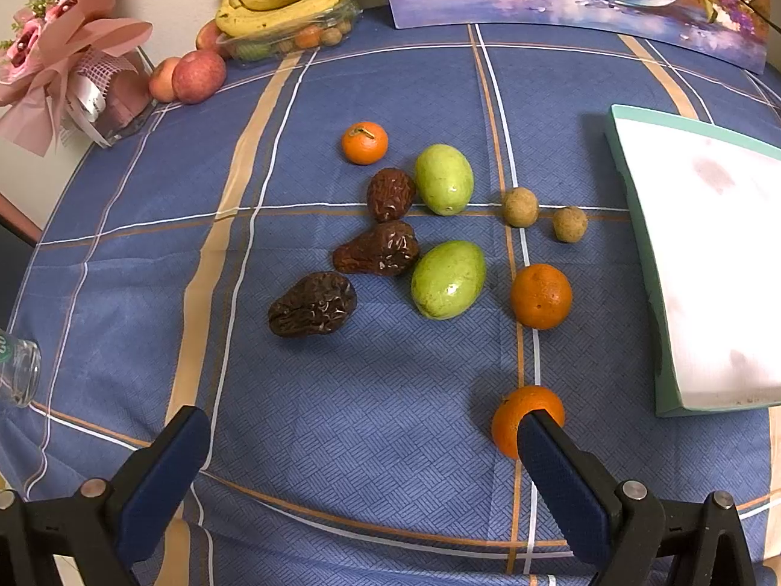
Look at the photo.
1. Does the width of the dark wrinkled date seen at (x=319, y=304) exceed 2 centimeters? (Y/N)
Y
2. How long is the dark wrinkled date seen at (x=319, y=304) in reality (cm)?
5.5 centimeters
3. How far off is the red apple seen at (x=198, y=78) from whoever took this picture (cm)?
37.7 centimeters
